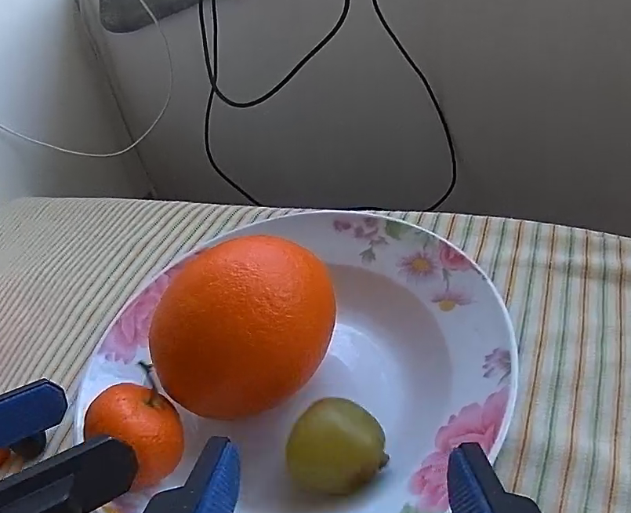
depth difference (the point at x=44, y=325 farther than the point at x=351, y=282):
5.5 centimetres
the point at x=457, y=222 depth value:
26.3 centimetres
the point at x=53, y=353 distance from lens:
25.5 centimetres
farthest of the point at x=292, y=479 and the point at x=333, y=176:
The point at x=333, y=176
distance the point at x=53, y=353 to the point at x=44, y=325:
3.4 centimetres
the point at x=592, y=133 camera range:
36.7 centimetres
